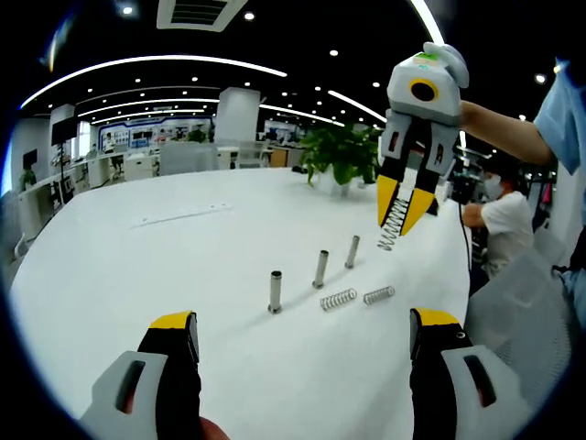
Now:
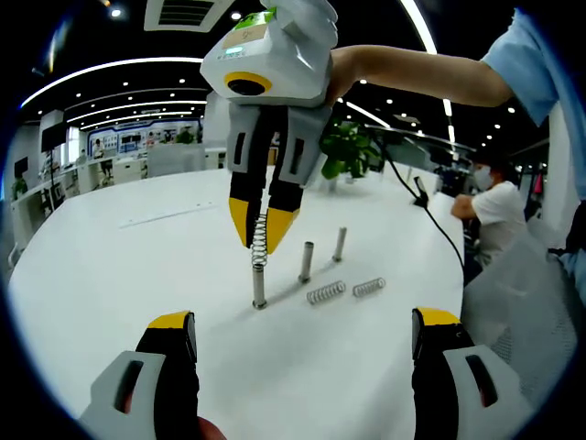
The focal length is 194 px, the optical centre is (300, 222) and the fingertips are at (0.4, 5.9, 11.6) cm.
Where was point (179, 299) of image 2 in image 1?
[190, 301]
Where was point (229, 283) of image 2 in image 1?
[244, 288]
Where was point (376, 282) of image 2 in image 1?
[386, 291]
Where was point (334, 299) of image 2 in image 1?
[345, 306]
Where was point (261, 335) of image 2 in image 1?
[274, 339]
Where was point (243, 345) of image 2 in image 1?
[256, 348]
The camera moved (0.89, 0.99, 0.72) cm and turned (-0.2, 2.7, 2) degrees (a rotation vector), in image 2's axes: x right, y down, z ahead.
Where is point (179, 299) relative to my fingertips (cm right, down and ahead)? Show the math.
In image 1: (190, 301)
Lens distortion: too large to triangulate
Depth by eye ≈ 19.4 cm
Right of the camera ≈ -15.0 cm
Down from the camera ≈ 9.5 cm
From the fingertips = (right, down, depth) - fingertips = (-15.0, 9.5, 19.4) - (0.4, 5.9, 11.6) = (-15.4, 3.6, 7.8) cm
If I closed now, would that point be between the fingertips? no
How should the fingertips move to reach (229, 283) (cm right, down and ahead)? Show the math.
In image 1: (244, 288)
Lens distortion: small
Corrected for the turn = (244, 288) rotated by (0.2, -2.7, -2) degrees = (236, 290)
Disparity in x = 236 - 229 = 7 px, too small to triangulate
Depth by eye ≈ 24.0 cm
Right of the camera ≈ -9.6 cm
Down from the camera ≈ 8.2 cm
From the fingertips = (right, down, depth) - fingertips = (-9.6, 8.2, 24.0) - (0.4, 5.9, 11.6) = (-10.0, 2.3, 12.4) cm
If I closed now, would that point be between the fingertips? no
